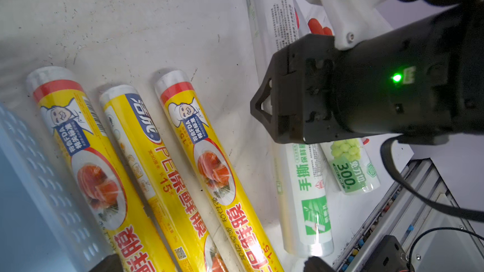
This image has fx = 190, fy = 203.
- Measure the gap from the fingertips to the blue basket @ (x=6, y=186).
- Roughly 20.5 centimeters.
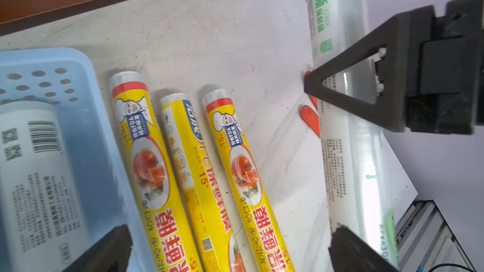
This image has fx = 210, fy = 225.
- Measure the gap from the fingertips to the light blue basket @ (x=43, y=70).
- Roughly 19.5 centimeters.
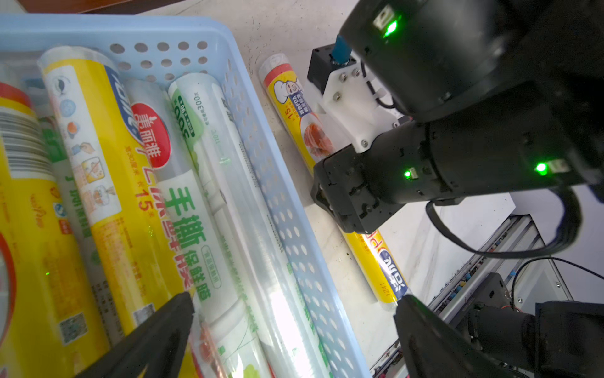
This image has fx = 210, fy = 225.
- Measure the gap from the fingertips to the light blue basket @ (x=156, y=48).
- Roughly 19.9 centimeters.
